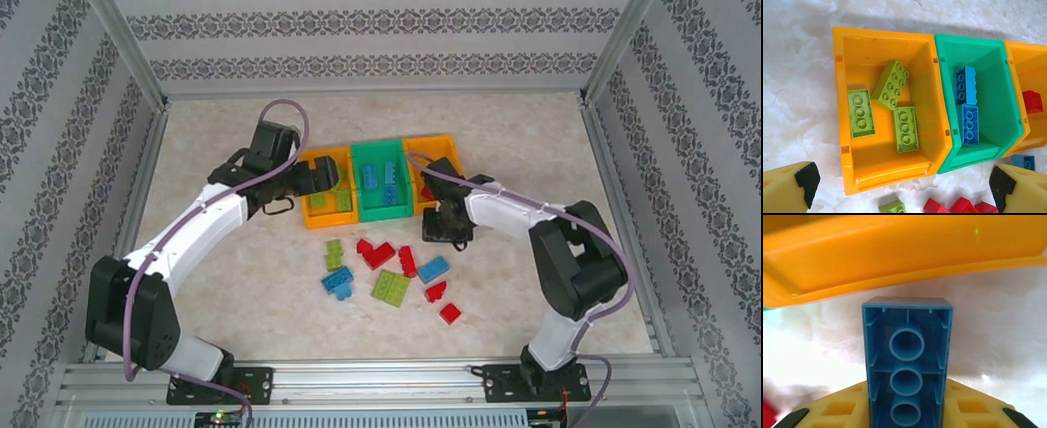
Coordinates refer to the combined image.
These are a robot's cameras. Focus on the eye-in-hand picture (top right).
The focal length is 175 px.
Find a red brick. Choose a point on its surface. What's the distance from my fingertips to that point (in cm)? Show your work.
Where the fingertips would meet: pixel (903, 171), depth ≈ 9.4 cm
Red brick: pixel (1033, 101), depth ≈ 27.8 cm
Ahead = object depth − fingertip depth = 27.8 − 9.4 = 18.4 cm
Right of the fingertips ≈ 21.0 cm
Down from the fingertips ≈ -4.5 cm
Straight-line distance = √(ahead² + right² + down²) = √(18.4² + 21.0² + (-4.5)²) = 28.3 cm
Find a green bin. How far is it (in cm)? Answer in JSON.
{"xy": [1011, 111], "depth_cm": 24.7}
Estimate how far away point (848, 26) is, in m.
0.264
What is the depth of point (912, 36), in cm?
20.4
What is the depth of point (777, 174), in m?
0.075
